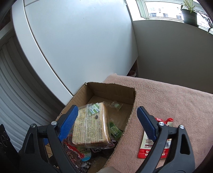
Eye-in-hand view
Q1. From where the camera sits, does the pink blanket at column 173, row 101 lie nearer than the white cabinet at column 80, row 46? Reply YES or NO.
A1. YES.

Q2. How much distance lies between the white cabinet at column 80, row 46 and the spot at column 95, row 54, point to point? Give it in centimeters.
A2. Somewhere around 7.5 cm.

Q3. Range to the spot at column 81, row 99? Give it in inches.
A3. The depth is 9.8 in.

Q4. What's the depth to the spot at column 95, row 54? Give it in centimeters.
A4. The spot at column 95, row 54 sits about 28.7 cm away.

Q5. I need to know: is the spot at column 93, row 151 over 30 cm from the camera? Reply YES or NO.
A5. NO.

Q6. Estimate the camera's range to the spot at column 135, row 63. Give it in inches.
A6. It's about 28.5 in away.

